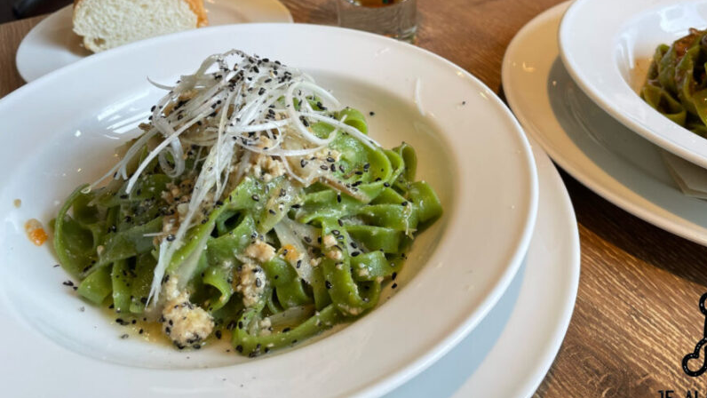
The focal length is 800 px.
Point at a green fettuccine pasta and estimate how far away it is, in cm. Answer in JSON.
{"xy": [248, 211], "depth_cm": 36.8}
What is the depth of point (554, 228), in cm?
37.9
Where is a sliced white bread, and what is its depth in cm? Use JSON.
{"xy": [135, 1], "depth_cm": 54.5}
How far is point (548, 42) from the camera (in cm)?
50.7
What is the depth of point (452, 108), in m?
0.416
